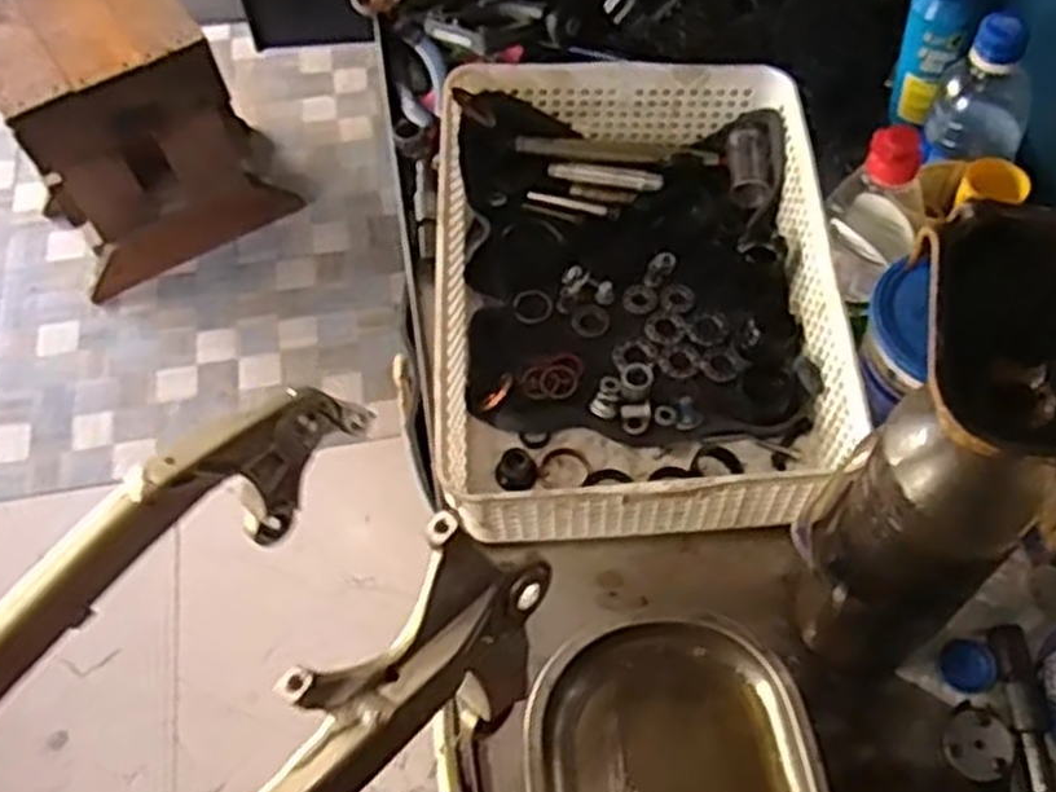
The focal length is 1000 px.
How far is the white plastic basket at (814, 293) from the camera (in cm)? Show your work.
Edges: (647, 64), (647, 537)
Physical span ~ 31.2 cm
Span in the image = 537 - 64 = 473 px
Depth = focal length * physical span / span in the image = 1000 * 31.2 / 473 = 66.0 cm
